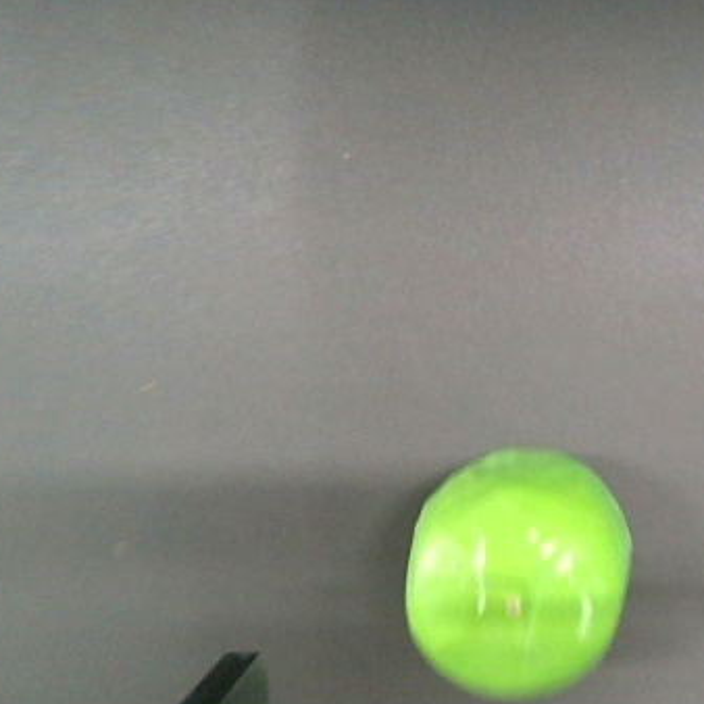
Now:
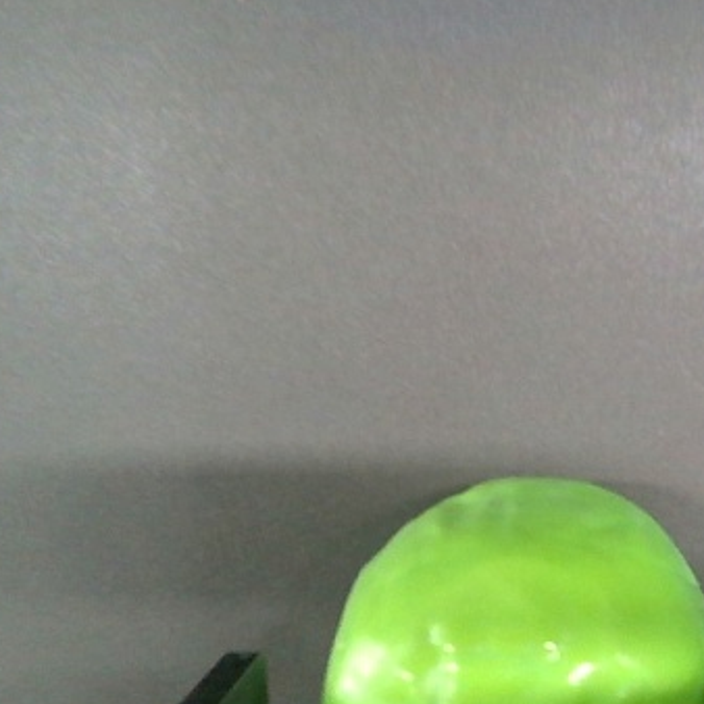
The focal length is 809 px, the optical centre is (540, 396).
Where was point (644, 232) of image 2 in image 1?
[593, 299]
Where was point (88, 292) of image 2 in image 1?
[250, 335]
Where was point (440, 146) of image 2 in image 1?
[468, 246]
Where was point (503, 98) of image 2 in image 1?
[506, 217]
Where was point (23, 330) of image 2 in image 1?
[210, 358]
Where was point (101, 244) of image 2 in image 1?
[258, 306]
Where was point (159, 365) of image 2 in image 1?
[294, 380]
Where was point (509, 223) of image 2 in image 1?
[510, 294]
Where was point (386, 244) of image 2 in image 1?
[434, 306]
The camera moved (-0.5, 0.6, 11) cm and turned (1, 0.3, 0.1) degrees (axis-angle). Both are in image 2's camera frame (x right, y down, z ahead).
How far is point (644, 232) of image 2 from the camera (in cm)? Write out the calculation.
In image 1: (593, 299)
Lens distortion: small
With the camera's turn undone = (593, 299) rotated by (-1, -0.3, -0.1) degrees = (588, 313)
Parallax in y = 313 - 232 = 81 px
Pixels from centre = 313 - 396 = -83 px
Depth = (focal length * move down - pixels from centre * move ahead) / parallax = (809 * 0.6 - (-83) * 11) / 81 = (485.4 - (-913)) / 81 = 1398.4 / 81 = 17.3 cm
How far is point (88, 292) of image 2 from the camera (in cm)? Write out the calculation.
In image 1: (250, 335)
Lens distortion: small
With the camera's turn undone = (250, 335) rotated by (-1, -0.3, -0.1) degrees = (245, 350)
Parallax in x = 245 - 88 = 157 px
Pixels from centre = 245 - 540 = -295 px
Depth = (focal length * move right - pixels from centre * move ahead) / parallax = (809 * (-0.5) - (-295) * 11) / 157 = (-404.5 - (-3245)) / 157 = 2840.5 / 157 = 18.1 cm
